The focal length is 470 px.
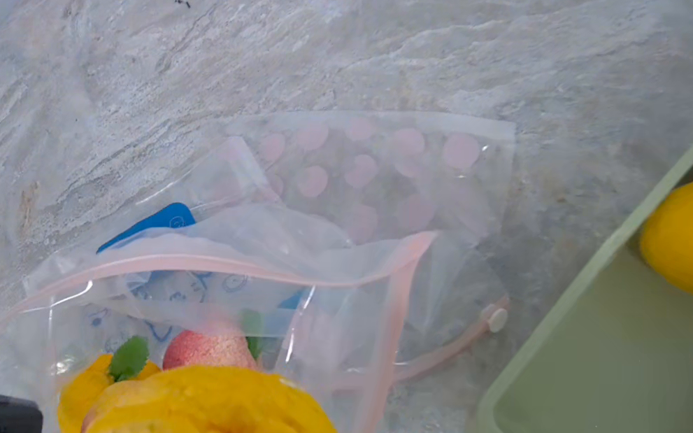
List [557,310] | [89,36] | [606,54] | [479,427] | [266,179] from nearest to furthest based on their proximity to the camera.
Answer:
[479,427], [557,310], [266,179], [606,54], [89,36]

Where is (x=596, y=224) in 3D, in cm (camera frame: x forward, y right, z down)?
(39.5, 16.5, 0.7)

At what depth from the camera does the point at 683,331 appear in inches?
14.12

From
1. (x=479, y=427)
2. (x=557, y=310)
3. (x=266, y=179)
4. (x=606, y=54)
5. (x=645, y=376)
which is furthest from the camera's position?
(x=606, y=54)

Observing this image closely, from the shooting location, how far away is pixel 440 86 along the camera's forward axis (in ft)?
1.48

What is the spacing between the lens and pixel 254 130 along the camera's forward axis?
0.43m

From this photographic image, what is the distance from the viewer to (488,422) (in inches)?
9.93

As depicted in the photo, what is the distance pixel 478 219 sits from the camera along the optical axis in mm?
386

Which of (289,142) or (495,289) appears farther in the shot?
(289,142)

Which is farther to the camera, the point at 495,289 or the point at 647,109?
the point at 647,109

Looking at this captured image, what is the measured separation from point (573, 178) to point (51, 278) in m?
0.42

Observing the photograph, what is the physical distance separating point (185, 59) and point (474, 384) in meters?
0.38

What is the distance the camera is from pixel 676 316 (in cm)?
36.2

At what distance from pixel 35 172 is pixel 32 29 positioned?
0.674ft

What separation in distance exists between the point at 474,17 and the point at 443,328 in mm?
276

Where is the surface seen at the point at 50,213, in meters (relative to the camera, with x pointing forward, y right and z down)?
(0.393, -0.280, -0.005)

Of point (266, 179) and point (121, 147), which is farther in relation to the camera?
point (121, 147)

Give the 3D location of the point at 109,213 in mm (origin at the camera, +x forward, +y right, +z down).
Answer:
(394, -217, -4)

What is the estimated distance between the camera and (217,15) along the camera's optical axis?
498 mm

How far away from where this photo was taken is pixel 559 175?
1.353ft

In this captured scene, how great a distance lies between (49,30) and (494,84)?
0.48m

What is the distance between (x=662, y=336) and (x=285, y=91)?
32.1 cm

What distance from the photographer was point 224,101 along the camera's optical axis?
44.7 cm
